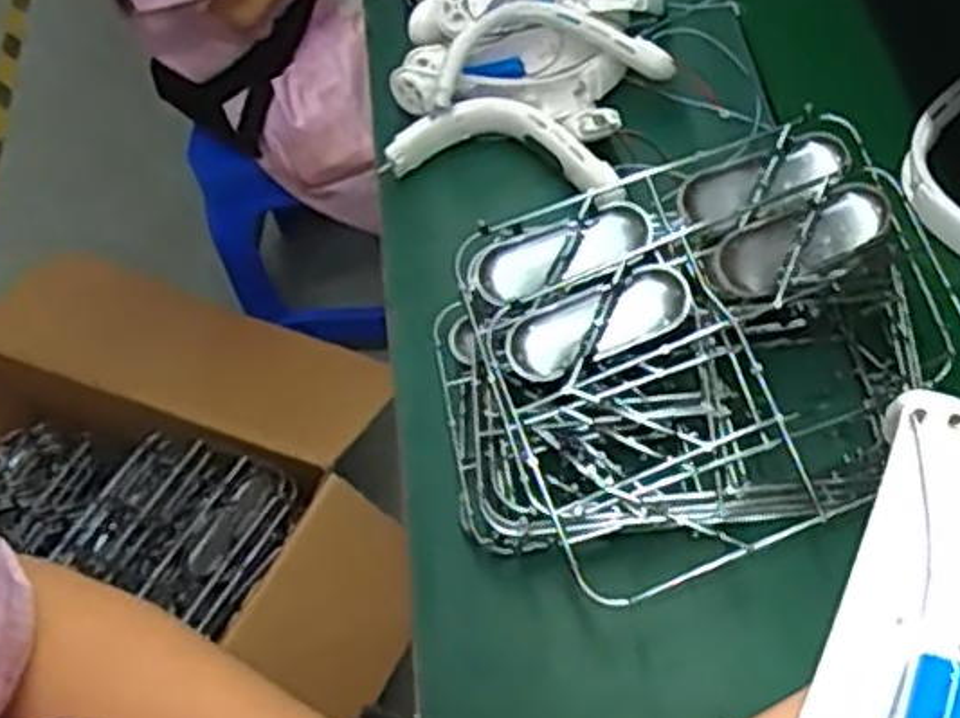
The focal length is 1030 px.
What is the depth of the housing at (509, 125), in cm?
94.2
